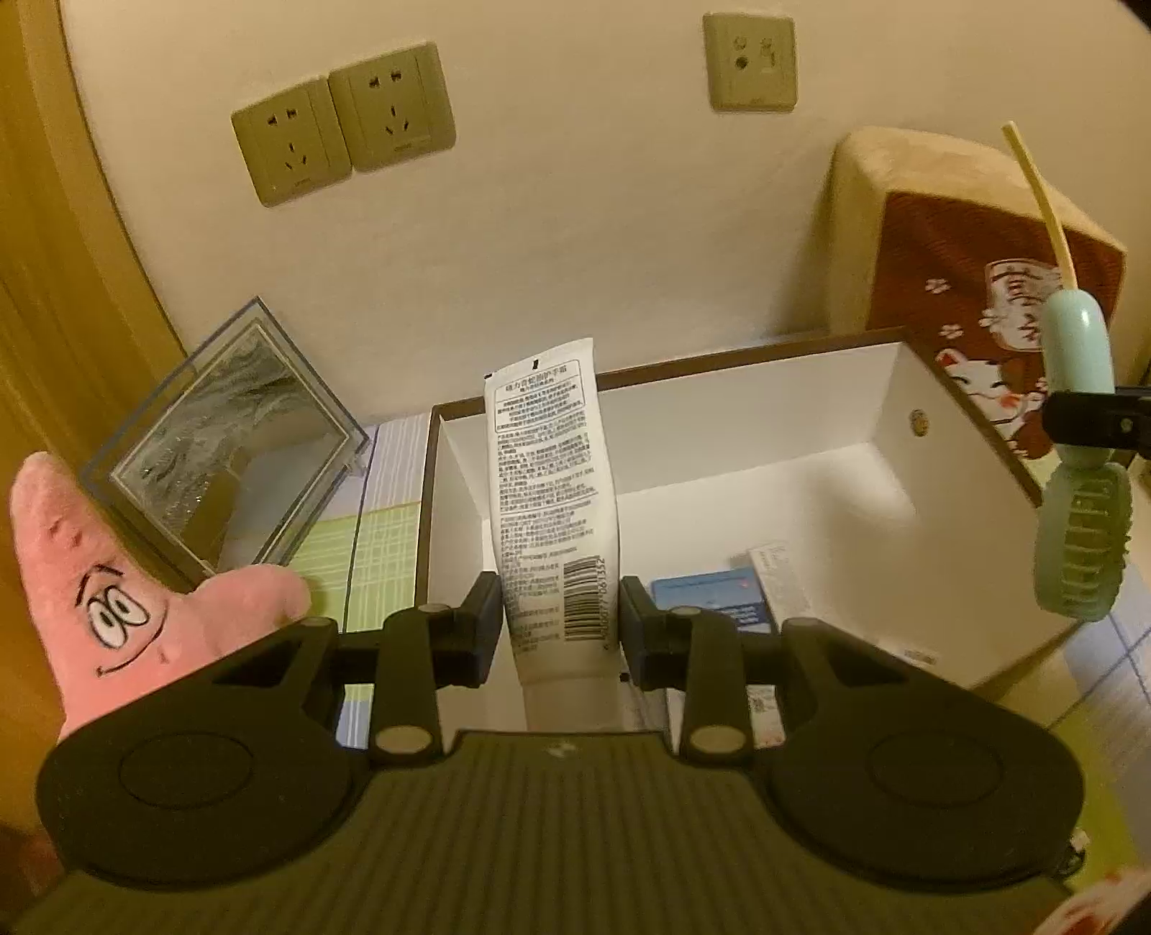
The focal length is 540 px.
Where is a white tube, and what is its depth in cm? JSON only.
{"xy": [549, 472], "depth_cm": 16.5}
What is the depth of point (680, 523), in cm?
38.6
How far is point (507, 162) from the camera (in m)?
0.382
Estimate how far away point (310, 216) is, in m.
0.376
